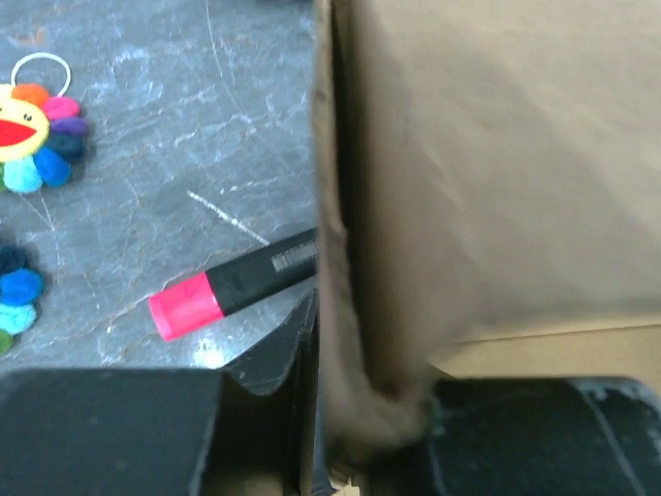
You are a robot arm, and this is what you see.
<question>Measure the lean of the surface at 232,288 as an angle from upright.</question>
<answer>86 degrees</answer>
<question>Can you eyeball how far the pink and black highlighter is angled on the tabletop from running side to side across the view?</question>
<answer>26 degrees</answer>
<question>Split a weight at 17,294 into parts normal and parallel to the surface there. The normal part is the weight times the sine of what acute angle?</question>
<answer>73 degrees</answer>
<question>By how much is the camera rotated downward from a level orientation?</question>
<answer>78 degrees</answer>
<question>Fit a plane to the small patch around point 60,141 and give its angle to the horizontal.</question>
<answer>16 degrees</answer>
